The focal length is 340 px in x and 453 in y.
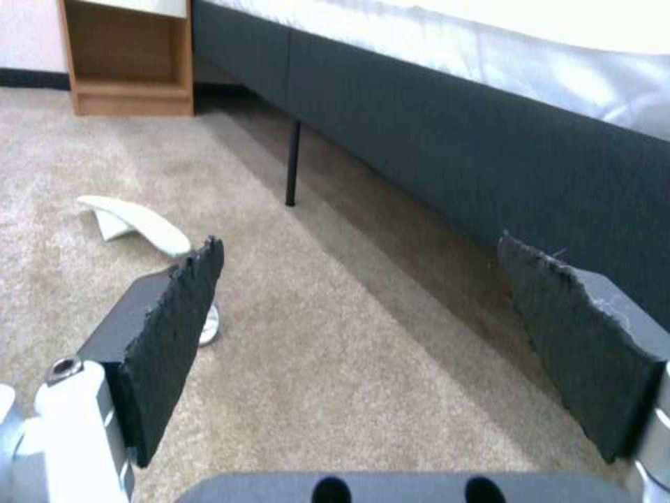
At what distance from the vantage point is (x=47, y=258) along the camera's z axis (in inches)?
23.75

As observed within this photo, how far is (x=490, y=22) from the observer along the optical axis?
0.393 metres

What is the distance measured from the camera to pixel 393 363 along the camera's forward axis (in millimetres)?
539

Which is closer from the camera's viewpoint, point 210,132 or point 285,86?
point 285,86

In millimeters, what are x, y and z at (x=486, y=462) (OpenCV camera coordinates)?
(189, 204, 430)

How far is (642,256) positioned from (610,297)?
340 millimetres

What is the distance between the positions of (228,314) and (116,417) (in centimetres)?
52.1

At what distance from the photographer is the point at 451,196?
1.611 feet

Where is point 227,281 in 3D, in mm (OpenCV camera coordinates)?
(-203, 46, 634)

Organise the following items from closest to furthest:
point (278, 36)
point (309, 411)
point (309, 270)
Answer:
point (309, 411), point (309, 270), point (278, 36)

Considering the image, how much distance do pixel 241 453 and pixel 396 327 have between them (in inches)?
12.20

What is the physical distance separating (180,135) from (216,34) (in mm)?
285

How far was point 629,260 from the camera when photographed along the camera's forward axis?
34.2 centimetres

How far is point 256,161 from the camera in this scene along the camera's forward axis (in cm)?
111.5

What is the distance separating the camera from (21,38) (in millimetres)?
1263

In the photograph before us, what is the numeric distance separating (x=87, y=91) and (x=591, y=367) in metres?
1.494

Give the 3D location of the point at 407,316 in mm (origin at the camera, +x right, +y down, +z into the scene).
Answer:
(130, 94, 634)

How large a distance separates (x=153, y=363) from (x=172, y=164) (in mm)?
1033

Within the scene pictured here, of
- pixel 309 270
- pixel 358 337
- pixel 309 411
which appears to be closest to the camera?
pixel 309 411

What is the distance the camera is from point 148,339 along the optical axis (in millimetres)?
78

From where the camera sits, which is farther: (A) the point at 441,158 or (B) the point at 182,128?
(B) the point at 182,128

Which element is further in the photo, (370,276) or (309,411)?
(370,276)

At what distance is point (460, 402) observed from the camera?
0.499 m
